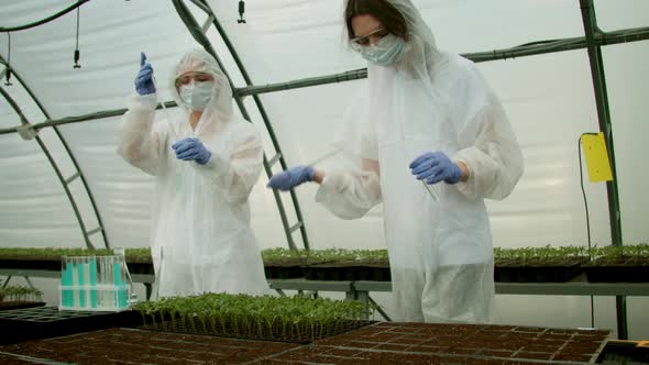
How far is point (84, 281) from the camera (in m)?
2.194
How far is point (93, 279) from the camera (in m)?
2.174
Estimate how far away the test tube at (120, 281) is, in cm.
214.1
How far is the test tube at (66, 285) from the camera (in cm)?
221.9
